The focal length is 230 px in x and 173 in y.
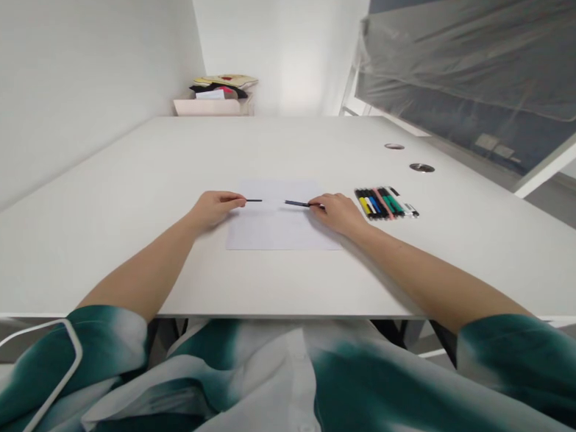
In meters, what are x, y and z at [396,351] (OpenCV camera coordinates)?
(0.141, 0.235, 0.342)

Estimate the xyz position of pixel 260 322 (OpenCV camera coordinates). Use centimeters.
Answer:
(-4.6, 22.2, 38.3)

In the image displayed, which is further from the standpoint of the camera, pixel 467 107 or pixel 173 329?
pixel 467 107

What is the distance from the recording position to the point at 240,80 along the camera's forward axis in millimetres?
1720

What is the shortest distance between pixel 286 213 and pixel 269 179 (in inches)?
7.36

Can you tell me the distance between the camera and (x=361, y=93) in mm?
1766

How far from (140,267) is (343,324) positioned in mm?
341

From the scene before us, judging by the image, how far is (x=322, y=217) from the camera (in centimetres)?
44.5

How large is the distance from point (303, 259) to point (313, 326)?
0.132 meters

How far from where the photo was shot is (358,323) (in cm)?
42.2

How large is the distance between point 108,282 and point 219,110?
1515 millimetres

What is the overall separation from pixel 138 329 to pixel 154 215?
0.973 feet

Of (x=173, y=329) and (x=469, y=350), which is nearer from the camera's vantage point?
(x=469, y=350)

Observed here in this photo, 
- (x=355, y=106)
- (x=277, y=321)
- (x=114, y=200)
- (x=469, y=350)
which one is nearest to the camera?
(x=469, y=350)

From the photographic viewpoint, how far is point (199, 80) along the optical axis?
1.610 m

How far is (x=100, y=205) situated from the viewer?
19.32 inches

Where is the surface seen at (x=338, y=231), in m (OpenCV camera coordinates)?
(0.088, 0.034, 0.423)

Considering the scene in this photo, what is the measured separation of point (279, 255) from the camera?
415 millimetres

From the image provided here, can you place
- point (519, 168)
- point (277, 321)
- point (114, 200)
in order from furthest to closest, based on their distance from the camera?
point (519, 168), point (114, 200), point (277, 321)

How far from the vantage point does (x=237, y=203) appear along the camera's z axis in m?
0.445

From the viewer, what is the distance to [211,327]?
0.374 meters

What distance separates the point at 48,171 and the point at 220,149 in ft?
1.710

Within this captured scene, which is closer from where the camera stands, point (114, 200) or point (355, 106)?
point (114, 200)
